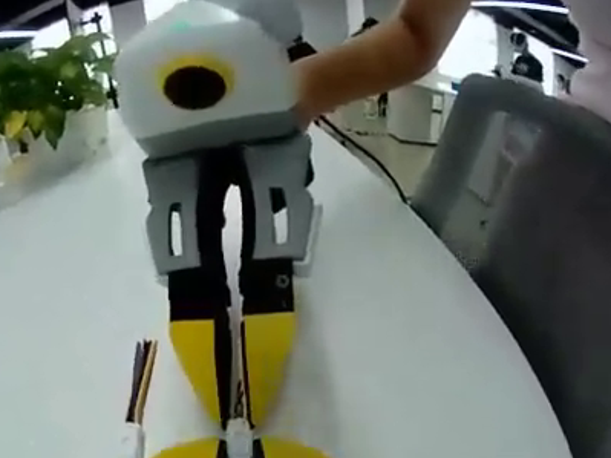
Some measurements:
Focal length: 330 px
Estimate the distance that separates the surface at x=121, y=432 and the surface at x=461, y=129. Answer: 386 mm
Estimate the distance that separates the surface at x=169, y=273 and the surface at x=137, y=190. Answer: 322 mm
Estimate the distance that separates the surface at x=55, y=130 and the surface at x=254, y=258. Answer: 588 mm
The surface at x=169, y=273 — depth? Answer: 134 mm
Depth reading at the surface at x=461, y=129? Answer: 306 mm
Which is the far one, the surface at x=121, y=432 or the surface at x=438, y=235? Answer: The surface at x=438, y=235
